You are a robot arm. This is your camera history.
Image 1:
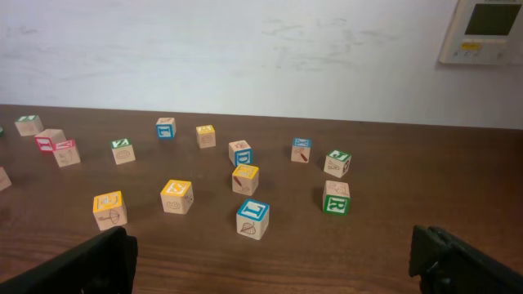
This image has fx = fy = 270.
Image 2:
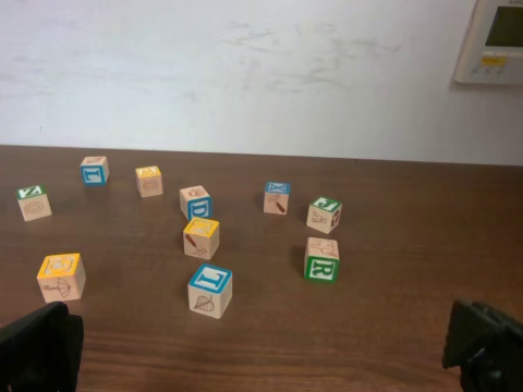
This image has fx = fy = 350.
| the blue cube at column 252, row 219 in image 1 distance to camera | 30 centimeters |
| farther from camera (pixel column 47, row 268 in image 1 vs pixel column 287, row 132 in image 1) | pixel column 287, row 132 in image 1 |
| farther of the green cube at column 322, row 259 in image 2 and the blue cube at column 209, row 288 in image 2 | the green cube |
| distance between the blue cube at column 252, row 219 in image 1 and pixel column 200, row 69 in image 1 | 40 centimeters |
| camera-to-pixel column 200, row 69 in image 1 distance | 58 centimeters |
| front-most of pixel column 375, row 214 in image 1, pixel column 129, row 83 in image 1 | pixel column 375, row 214 in image 1 |
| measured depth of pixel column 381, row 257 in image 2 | 40 centimeters |
